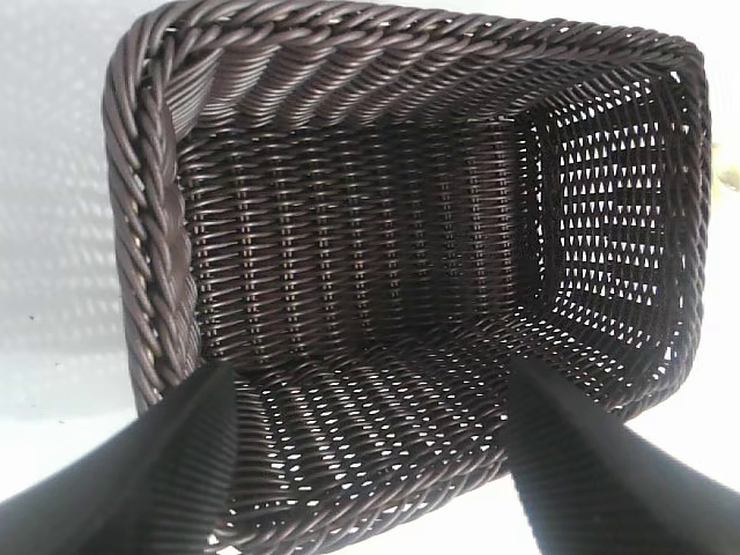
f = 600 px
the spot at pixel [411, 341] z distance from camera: 0.311 metres
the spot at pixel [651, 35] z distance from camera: 0.252 metres
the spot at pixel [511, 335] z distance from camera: 0.320 metres
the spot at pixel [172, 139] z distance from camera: 0.183 metres
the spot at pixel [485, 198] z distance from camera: 0.333 metres
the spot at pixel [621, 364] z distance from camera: 0.291 metres
